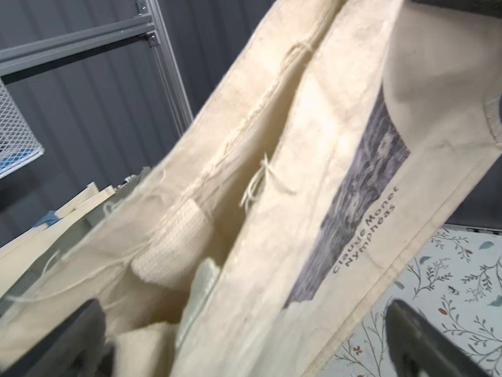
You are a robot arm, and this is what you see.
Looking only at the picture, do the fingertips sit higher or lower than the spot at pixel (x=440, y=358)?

Higher

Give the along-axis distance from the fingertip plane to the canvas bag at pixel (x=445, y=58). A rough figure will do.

6 in

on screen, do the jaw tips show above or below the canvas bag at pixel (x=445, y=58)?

Below

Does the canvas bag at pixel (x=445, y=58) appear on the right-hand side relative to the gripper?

Yes

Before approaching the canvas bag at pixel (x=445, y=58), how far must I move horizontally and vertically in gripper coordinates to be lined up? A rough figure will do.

Right 6 in, up 2 in

